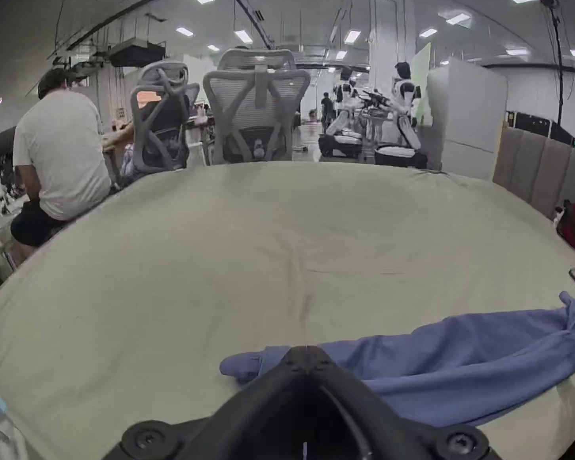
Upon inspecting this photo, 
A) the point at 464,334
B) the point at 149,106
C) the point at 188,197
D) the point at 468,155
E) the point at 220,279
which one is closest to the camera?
the point at 464,334

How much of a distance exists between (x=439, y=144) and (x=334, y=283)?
3.319m

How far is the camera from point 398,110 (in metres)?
2.339

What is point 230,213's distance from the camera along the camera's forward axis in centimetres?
53.0

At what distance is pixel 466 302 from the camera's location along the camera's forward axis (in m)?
0.245

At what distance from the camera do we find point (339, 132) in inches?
143.63

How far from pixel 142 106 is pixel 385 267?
1465 millimetres

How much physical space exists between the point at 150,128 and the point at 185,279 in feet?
4.333

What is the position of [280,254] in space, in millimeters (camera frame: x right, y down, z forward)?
(-12, 41, 371)

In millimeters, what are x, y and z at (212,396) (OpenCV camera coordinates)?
(-74, 153, 167)

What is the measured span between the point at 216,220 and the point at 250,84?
747 mm

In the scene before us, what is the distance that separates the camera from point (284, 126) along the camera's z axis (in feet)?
3.821

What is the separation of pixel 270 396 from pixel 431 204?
0.673 meters

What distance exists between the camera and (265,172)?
848mm

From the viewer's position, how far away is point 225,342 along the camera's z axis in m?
0.223

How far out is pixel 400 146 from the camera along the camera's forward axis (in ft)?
8.826

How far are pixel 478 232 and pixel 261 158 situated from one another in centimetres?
102.5

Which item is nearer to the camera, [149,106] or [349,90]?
[149,106]

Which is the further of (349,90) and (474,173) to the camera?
(349,90)

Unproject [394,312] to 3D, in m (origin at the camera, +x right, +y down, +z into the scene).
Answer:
(0.134, 0.102, 0.248)

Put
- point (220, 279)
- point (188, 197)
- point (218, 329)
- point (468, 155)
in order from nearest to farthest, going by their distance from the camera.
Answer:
point (218, 329) → point (220, 279) → point (188, 197) → point (468, 155)

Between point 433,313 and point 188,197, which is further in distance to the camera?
point 188,197

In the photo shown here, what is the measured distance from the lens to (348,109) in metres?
3.172
